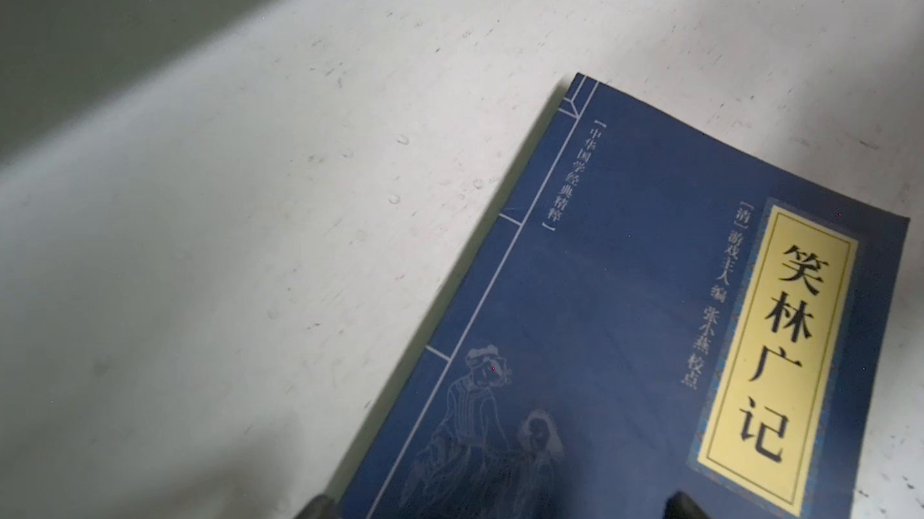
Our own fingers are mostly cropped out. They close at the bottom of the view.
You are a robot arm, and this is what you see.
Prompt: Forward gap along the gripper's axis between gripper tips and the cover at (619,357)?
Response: approx. 1.8in

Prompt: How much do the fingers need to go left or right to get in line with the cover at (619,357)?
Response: 1.5in to the right

